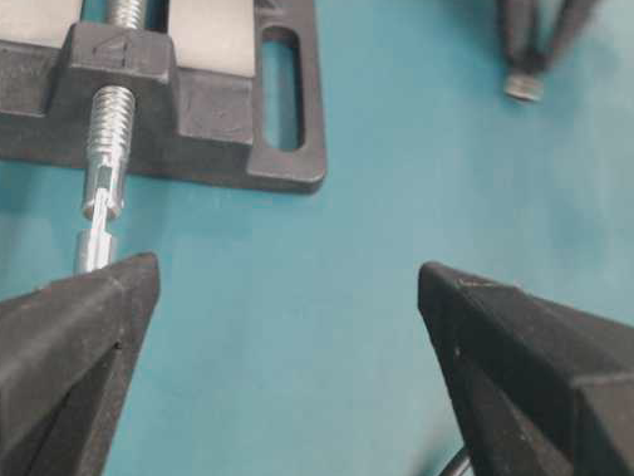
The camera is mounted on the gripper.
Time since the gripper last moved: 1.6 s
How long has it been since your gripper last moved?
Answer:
My gripper last moved 1.6 seconds ago.
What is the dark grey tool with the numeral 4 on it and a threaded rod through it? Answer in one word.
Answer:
Vise
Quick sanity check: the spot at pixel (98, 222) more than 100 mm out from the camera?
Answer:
Yep.
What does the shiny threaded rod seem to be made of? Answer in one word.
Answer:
Metal
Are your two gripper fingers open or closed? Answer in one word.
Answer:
Open
